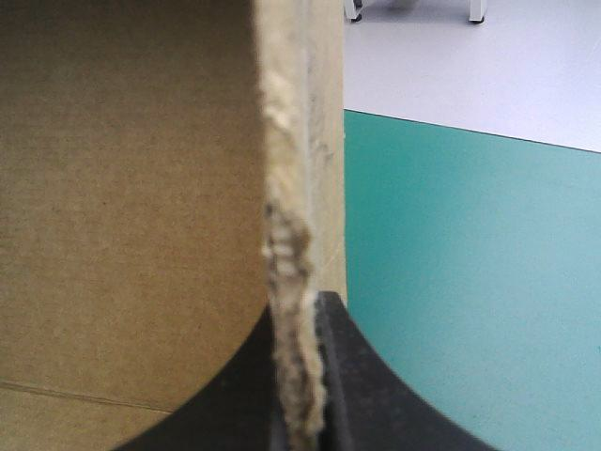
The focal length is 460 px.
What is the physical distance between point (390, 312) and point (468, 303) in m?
0.074

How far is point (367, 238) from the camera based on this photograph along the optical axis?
524 mm

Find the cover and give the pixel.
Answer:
[141,216]

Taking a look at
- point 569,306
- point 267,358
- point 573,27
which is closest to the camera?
point 267,358

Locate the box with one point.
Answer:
(132,188)

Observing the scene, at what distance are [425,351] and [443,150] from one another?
254 millimetres

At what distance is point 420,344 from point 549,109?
142.4 centimetres

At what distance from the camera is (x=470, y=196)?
1.713ft

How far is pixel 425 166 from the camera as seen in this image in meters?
0.565

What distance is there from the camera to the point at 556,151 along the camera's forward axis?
1.736ft

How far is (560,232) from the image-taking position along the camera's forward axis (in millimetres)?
470

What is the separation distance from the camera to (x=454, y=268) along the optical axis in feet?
1.560

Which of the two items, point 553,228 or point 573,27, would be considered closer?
point 553,228

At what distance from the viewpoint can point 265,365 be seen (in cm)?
8.4

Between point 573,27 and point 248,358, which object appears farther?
point 573,27

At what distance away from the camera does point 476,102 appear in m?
1.684

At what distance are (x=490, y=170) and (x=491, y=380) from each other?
239mm

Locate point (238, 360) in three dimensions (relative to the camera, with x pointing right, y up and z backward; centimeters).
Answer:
(-1.1, -2.9, -8.5)

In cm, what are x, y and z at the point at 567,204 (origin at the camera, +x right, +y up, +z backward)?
(27.8, -0.1, -48.6)
